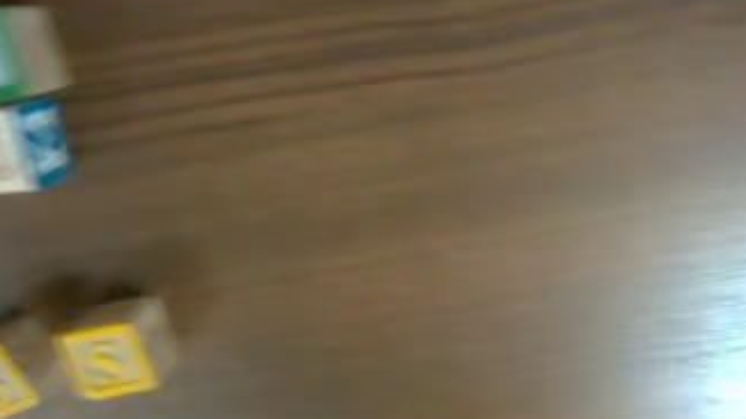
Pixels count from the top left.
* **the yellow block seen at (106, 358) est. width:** 0.033 meters.
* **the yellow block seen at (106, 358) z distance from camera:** 0.299 meters.
